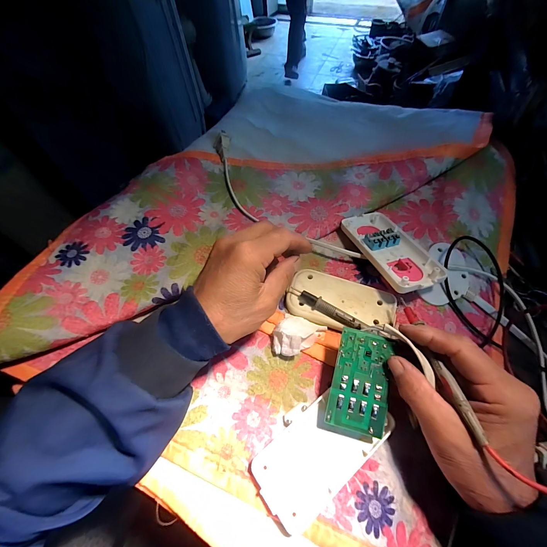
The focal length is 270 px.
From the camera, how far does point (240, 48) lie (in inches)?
80.57

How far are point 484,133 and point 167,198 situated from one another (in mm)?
464

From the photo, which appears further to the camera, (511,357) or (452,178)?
(452,178)

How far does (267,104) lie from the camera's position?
495 mm

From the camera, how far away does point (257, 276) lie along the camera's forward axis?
0.222 meters

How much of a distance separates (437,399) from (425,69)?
6.434 feet

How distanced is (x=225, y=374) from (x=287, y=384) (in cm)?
6.6

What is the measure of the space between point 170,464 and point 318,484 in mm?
131

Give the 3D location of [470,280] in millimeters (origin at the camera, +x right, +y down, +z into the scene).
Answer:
(226, 8, 309)

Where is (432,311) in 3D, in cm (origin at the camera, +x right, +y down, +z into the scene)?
(17.1, 4.1, 29.0)

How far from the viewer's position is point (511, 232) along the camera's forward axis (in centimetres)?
35.6

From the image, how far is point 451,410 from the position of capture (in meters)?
0.196

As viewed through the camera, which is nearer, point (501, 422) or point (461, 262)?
point (501, 422)

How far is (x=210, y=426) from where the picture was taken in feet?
0.832

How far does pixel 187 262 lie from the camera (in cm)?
31.0

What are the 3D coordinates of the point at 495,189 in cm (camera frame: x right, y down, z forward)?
(30.3, -11.5, 36.7)

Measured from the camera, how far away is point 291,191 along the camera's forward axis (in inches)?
14.90

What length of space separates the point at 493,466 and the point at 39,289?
41.3cm

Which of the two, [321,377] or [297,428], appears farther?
[321,377]

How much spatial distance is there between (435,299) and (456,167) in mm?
215

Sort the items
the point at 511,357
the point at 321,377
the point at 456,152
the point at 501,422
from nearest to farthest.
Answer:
the point at 501,422 < the point at 321,377 < the point at 511,357 < the point at 456,152

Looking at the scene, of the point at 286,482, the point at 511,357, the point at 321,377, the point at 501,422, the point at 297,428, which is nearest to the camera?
the point at 501,422

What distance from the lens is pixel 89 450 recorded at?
0.207m
